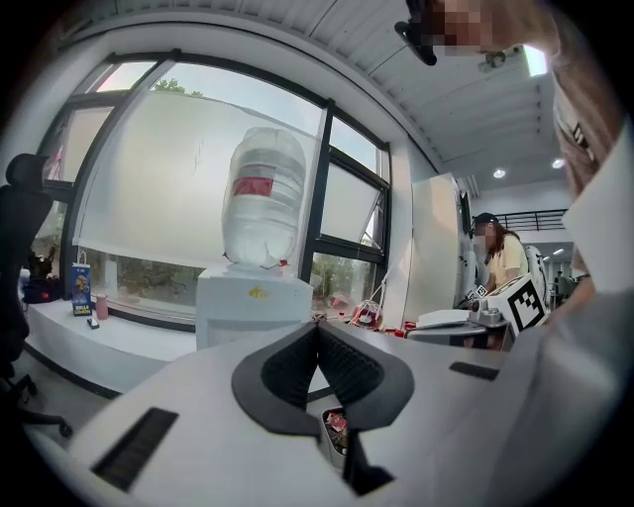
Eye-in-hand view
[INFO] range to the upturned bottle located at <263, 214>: 15.1 in
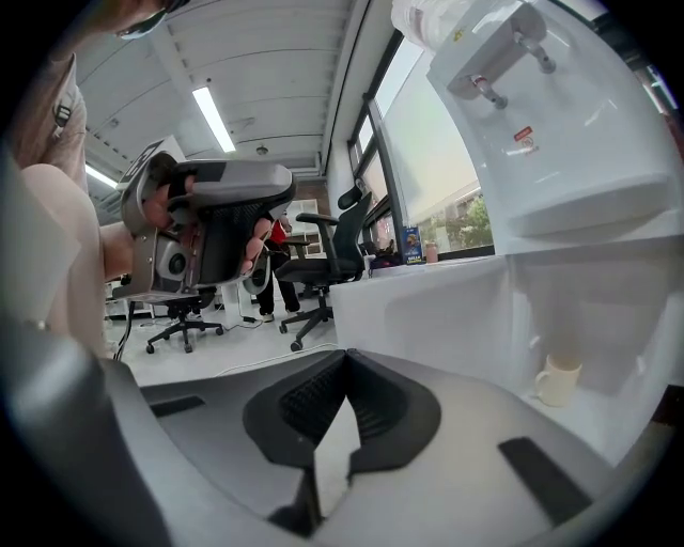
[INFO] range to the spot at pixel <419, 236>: 43.6 in
